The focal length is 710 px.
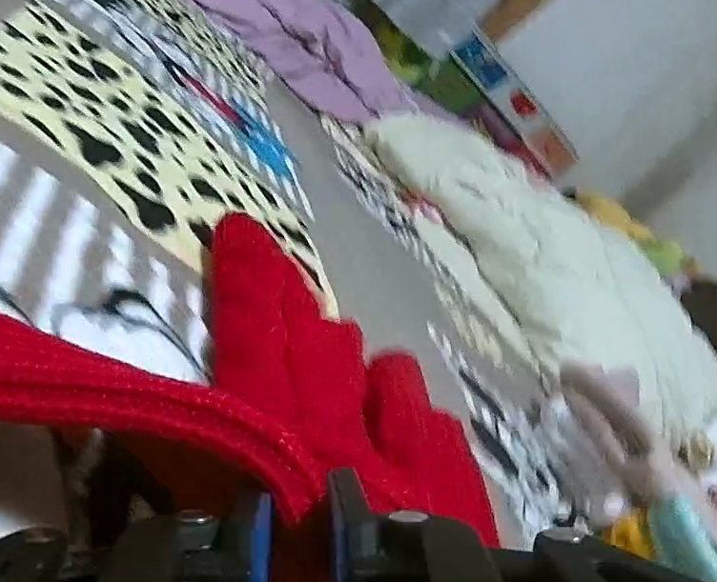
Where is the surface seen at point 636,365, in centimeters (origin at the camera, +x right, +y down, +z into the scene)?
(44.9, 11.6, 107.9)

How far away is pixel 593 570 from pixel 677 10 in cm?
218.3

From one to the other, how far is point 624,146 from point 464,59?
0.616 m

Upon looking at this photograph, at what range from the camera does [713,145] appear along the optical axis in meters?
2.043

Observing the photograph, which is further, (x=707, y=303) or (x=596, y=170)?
(x=596, y=170)

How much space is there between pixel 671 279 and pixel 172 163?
5.154 ft

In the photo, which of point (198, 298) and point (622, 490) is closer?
point (198, 298)

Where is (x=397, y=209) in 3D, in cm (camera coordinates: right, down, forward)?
(6.5, -13.6, 117.4)

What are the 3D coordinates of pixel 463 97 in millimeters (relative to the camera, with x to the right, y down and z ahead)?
(287, -519, 1849)

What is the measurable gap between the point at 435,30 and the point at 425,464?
5.118 feet

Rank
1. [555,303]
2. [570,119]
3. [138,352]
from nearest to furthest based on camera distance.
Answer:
[138,352], [555,303], [570,119]

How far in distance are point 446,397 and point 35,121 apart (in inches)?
15.24

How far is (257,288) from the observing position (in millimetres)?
348

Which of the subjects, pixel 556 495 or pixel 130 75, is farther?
pixel 556 495

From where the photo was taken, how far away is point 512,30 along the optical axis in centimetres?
179.2

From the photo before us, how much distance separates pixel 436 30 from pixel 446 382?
131.1 centimetres

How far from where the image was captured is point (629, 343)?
3.579ft

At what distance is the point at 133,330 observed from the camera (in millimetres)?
272

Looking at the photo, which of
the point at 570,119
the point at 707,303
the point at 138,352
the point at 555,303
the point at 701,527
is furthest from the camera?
the point at 570,119

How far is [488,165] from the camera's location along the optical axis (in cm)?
126.0

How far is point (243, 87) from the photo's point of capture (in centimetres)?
91.2

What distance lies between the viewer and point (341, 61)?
136.8cm

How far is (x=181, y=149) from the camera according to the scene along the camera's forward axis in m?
0.489
